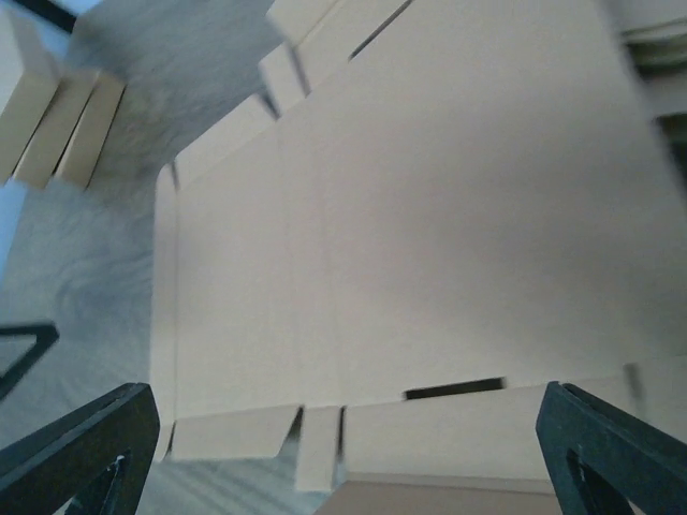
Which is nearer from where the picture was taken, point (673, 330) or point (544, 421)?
point (544, 421)

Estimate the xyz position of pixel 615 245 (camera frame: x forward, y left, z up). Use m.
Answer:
(0.169, -0.112, 0.005)

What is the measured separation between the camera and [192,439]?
29.2 cm

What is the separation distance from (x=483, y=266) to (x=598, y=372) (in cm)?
6.4

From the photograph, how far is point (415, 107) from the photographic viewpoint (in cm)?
24.1

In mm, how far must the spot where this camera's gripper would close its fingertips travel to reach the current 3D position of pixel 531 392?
115

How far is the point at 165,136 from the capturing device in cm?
40.8

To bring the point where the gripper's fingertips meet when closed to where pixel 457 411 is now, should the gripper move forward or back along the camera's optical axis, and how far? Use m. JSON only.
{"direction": "forward", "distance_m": 0.097}

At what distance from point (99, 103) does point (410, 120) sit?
40.1 centimetres

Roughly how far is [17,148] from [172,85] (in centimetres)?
18.1

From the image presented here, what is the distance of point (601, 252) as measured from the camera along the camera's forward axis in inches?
6.76

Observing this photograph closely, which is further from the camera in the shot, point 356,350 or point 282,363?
point 282,363

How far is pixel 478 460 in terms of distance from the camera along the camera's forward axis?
182 mm

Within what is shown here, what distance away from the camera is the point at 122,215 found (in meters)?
0.425

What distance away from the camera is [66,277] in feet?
1.559

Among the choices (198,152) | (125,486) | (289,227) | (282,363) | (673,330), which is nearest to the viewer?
(125,486)

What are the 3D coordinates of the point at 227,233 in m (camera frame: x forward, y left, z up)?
(0.319, 0.087, 0.018)

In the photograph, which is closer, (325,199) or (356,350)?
(356,350)

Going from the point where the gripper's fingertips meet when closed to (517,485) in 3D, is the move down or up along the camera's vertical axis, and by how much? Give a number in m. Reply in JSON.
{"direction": "down", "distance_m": 0.059}

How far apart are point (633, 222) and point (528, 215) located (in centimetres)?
4.1

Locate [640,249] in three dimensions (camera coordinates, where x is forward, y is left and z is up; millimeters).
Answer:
(164, -118, 3)

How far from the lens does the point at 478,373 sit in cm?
19.0

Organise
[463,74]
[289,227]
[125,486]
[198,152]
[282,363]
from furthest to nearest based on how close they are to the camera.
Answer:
[198,152]
[289,227]
[282,363]
[463,74]
[125,486]

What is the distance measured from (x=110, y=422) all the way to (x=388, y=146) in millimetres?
206

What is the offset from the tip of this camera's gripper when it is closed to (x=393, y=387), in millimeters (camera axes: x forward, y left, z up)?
(118, -25, -32)

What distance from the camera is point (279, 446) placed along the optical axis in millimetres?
238

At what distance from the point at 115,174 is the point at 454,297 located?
0.409 metres
